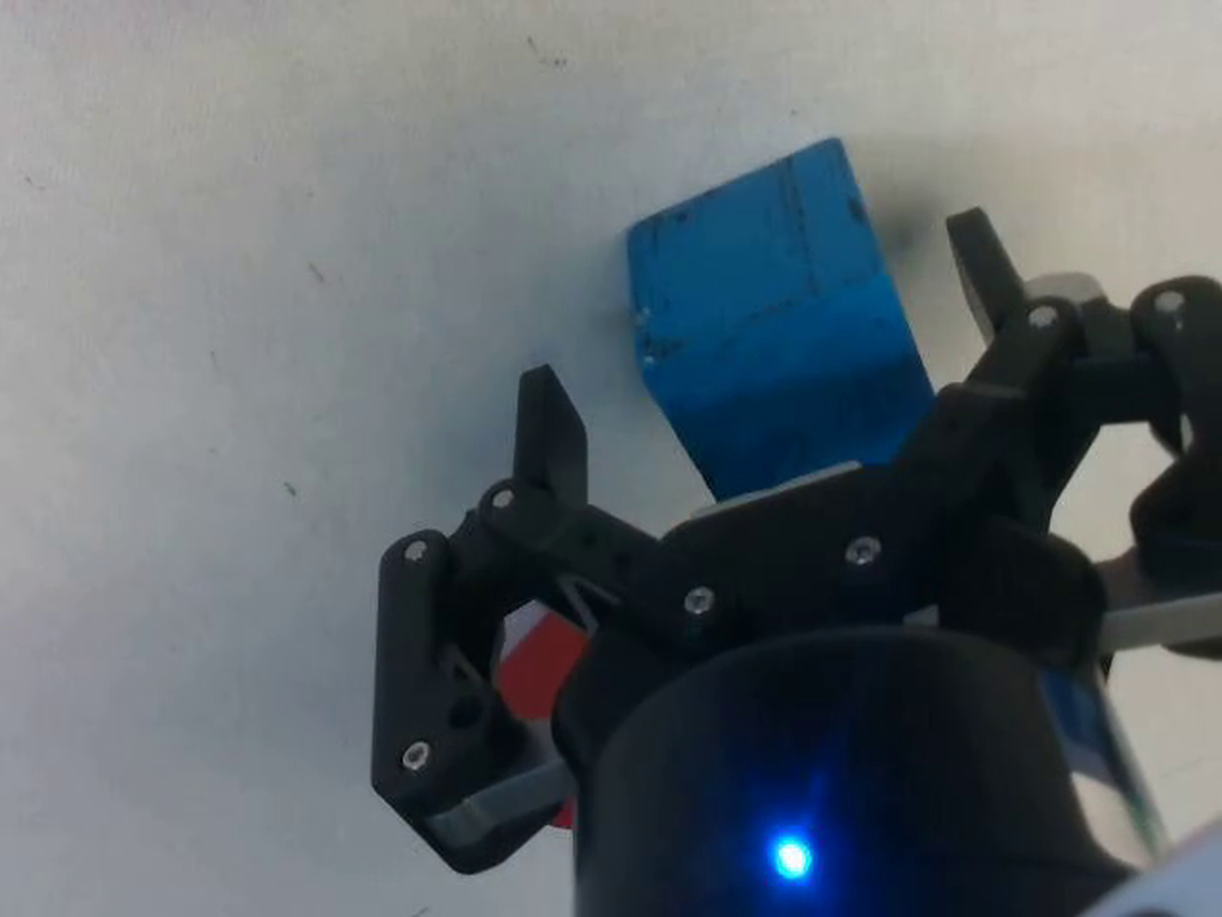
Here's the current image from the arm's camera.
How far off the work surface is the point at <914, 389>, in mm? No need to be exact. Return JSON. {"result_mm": 53}
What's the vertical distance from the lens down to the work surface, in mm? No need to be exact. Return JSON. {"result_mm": 217}
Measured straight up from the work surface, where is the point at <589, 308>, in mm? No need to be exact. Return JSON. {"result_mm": 0}
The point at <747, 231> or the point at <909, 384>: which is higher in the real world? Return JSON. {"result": "point at <909, 384>"}
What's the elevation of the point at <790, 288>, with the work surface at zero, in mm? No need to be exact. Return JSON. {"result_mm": 44}
